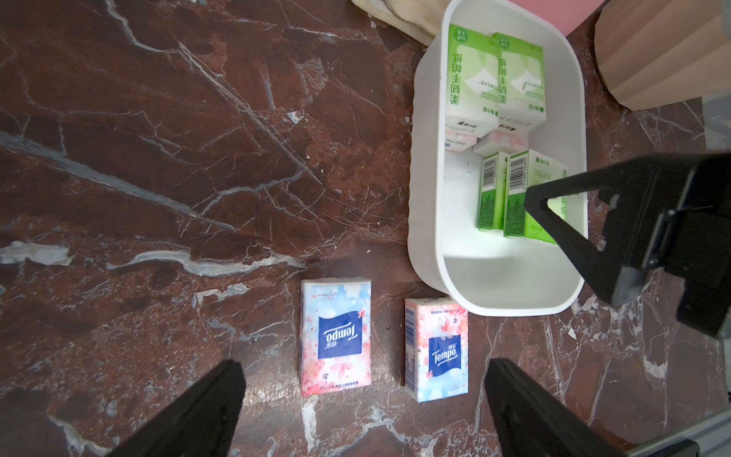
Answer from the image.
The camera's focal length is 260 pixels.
Operator: Give the vector from the gripper fingertips to the blue label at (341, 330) in meters, in the camera frame with x forward, y left, z up.
Robot: (0.090, 0.016, -0.019)
